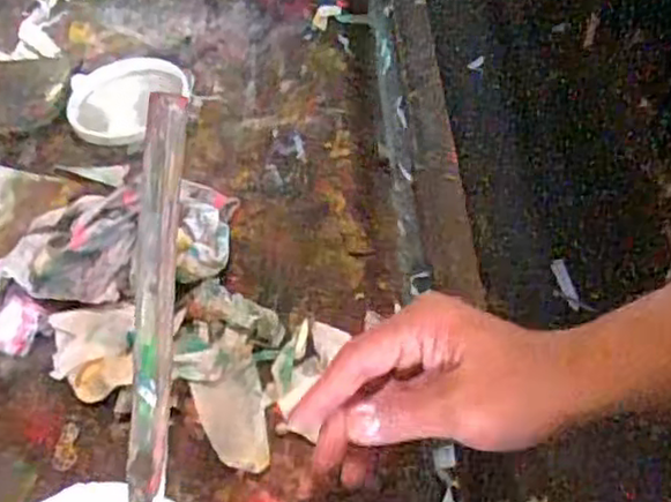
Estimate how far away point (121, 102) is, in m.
0.73
